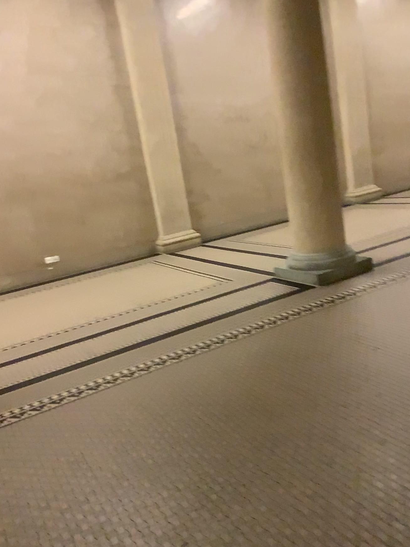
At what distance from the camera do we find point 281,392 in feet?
9.51

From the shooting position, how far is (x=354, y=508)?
193 cm

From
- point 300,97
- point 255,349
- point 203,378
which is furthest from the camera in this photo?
point 300,97

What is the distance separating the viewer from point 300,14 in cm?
455

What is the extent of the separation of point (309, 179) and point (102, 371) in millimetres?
2697

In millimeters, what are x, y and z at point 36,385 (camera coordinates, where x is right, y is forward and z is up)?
(-1197, 3576, -792)

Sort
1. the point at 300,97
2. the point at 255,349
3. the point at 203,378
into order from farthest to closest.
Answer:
the point at 300,97, the point at 255,349, the point at 203,378

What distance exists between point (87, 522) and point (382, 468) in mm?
1247

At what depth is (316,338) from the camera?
359cm

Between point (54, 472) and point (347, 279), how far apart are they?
3274mm

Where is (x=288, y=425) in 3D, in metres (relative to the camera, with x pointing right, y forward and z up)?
(0.42, 2.56, -0.77)

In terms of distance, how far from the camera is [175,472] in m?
2.33

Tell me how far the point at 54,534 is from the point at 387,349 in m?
2.19

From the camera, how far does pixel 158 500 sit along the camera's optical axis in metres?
2.16

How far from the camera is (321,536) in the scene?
5.97 ft

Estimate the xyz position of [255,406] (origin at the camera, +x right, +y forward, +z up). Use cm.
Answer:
(28, 279, -74)

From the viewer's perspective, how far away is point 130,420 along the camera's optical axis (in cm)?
287

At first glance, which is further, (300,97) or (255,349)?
(300,97)

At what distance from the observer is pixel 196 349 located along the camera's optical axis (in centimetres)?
376

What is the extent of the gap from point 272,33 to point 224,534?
13.9ft

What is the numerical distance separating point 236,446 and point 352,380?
2.79 ft

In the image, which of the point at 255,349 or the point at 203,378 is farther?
the point at 255,349
